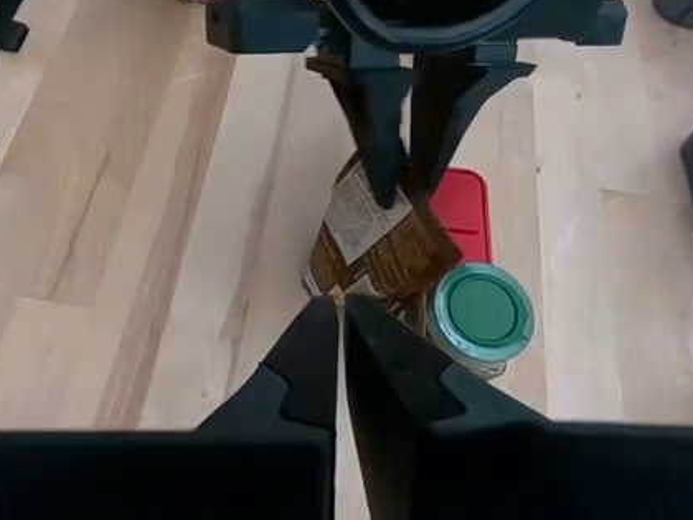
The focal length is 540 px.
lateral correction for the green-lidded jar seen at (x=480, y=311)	Right.
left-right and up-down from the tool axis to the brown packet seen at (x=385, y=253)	Right 4.0 cm and down 5.2 cm.
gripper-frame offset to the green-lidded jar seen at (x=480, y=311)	Right 7.4 cm, down 5.9 cm and forward 10.6 cm.
